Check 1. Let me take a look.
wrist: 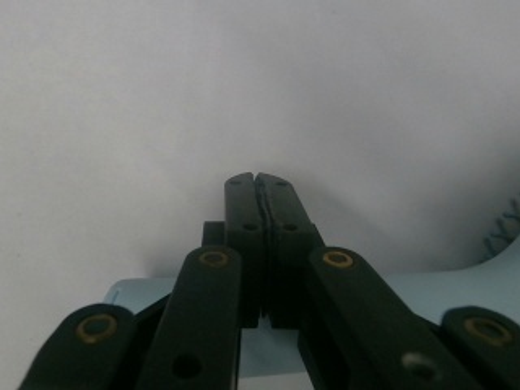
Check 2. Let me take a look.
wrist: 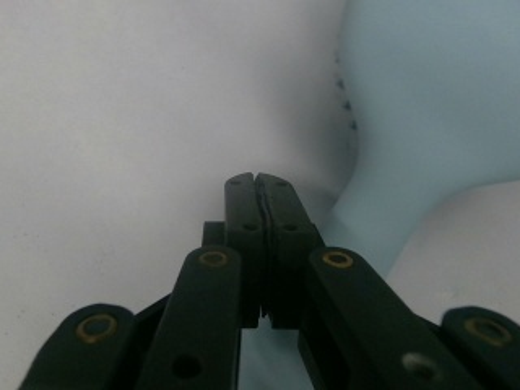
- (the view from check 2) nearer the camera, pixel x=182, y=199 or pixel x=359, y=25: Pixel x=359, y=25
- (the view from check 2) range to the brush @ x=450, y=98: 7.6 cm
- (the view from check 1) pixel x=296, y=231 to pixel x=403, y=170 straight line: 5.6 cm
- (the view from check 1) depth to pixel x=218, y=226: 8.7 cm
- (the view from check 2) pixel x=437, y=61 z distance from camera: 7.4 cm
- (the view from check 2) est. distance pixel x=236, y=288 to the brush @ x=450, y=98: 5.8 cm
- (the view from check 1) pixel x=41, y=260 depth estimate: 12.3 cm
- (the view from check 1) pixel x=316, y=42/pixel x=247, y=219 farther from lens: Pixel x=316, y=42
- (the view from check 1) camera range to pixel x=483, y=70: 11.6 cm
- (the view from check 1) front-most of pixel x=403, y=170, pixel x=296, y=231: Pixel x=296, y=231
